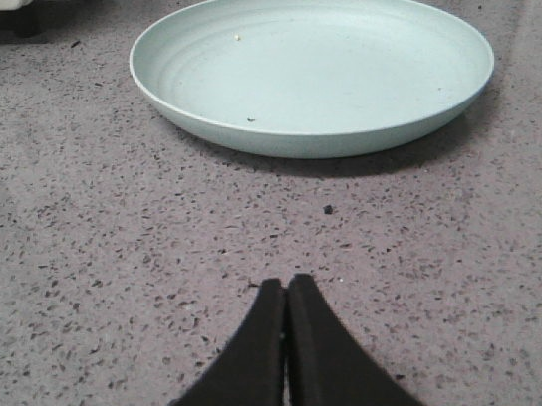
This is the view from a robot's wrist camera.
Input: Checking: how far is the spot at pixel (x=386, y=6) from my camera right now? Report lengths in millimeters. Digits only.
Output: 331
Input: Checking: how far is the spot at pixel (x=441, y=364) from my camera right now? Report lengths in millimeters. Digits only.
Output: 151
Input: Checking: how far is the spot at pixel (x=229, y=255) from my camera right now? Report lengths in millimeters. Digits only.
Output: 190
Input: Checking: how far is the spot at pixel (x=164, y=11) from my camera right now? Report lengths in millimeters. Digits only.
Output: 408
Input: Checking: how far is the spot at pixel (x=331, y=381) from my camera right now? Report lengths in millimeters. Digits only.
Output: 73
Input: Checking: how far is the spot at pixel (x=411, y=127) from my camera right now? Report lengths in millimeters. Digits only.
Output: 206
